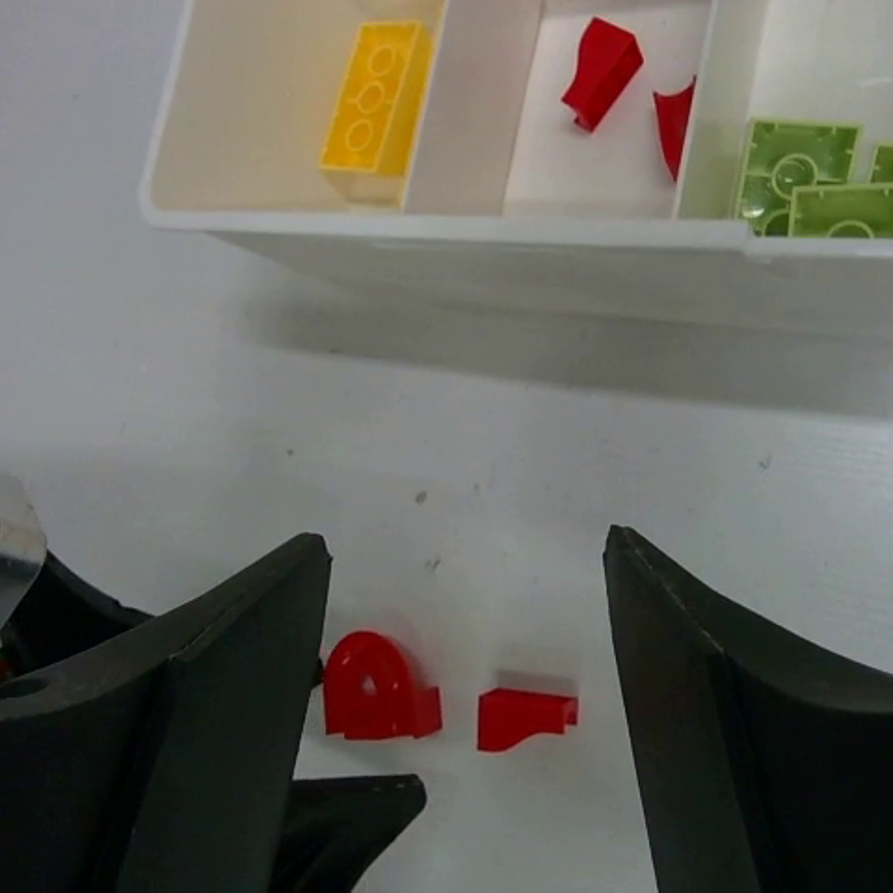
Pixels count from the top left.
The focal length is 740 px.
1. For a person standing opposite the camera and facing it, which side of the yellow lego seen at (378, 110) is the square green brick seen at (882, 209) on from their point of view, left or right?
Left.
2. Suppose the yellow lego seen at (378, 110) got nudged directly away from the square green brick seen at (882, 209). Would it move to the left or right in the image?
Left.
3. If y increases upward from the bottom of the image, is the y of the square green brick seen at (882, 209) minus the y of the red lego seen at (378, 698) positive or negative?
Positive.
